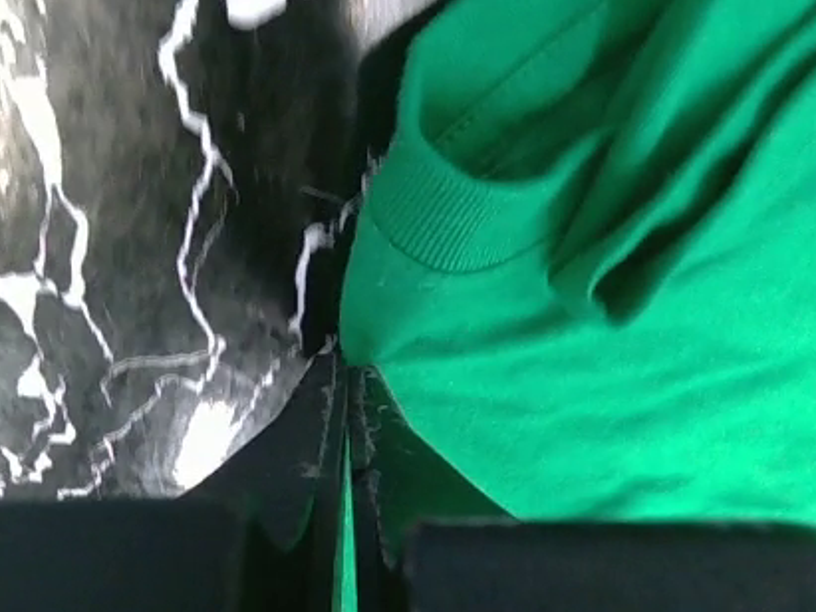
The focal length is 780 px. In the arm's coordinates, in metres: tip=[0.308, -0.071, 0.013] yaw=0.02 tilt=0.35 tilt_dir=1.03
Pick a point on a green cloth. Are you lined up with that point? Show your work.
Green cloth: at (672, 265)
Where the gripper would land: (347, 368)
Offset right in the image: about 0.058 m
Offset up in the image: about 0.023 m
Image right, in the arm's axes = (cos(yaw), sin(yaw)) = (cos(0.02), sin(0.02)) = (1.000, 0.020)
Image up, in the arm's axes = (-sin(yaw), cos(yaw)) = (-0.020, 1.000)
Move = offset right * image right + offset up * image up = 0.058 * (1.000, 0.020) + 0.023 * (-0.020, 1.000) = (0.058, 0.024) m
New position = tip + move = (0.308, -0.071) + (0.058, 0.024) = (0.366, -0.047) m
Distance to move = sqrt(0.058^2 + 0.024^2) = 0.063 m
Lined up (within 0.02 m)? 0.063 >= 0.02, so no
